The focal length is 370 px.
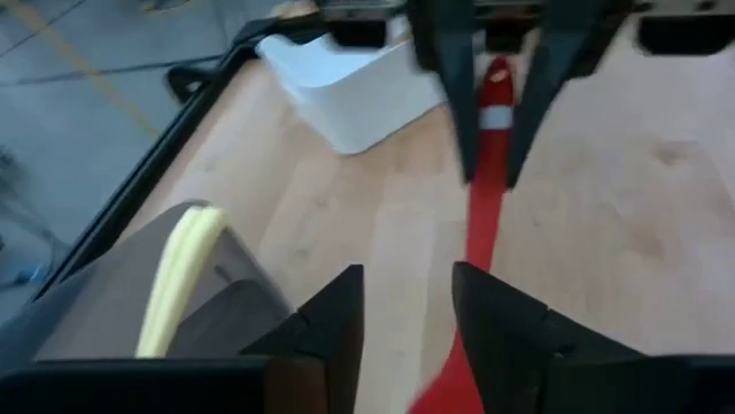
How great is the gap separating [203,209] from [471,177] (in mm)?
152

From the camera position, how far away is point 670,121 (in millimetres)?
287

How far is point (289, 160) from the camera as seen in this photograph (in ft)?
1.200

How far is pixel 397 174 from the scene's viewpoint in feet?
1.049

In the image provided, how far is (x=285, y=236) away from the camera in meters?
0.305

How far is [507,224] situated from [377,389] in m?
0.140

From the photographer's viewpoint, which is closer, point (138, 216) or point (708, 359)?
point (708, 359)

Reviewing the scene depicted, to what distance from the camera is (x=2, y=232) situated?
1931 mm

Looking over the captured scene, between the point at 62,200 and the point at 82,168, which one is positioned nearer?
the point at 62,200

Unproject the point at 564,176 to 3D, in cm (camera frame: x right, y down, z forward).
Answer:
(14.5, -2.6, 27.7)

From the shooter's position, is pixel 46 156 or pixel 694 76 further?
pixel 46 156

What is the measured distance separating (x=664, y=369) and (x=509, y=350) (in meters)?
0.035

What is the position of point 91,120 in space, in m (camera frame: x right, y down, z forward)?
(-1.930, -0.626, 2.543)

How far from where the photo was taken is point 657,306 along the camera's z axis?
8.13 inches

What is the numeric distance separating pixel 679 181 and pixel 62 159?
9.736 ft

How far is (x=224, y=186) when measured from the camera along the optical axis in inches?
14.31

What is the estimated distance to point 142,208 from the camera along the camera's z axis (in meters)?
0.372

